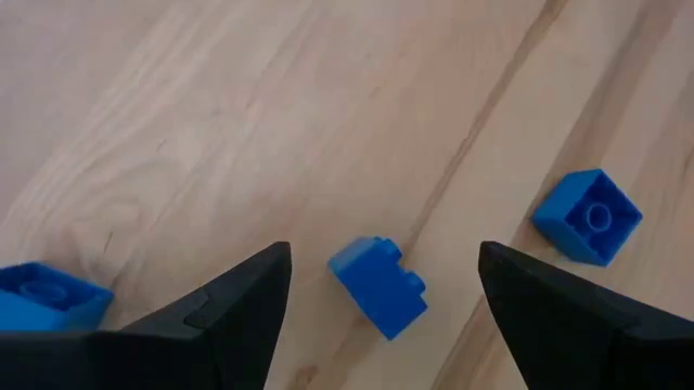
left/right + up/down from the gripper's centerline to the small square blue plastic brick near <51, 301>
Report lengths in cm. left by 10.8 cm and down by 1.5 cm
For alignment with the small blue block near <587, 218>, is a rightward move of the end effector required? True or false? true
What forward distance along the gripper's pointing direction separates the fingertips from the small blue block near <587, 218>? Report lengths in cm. 4.7 cm
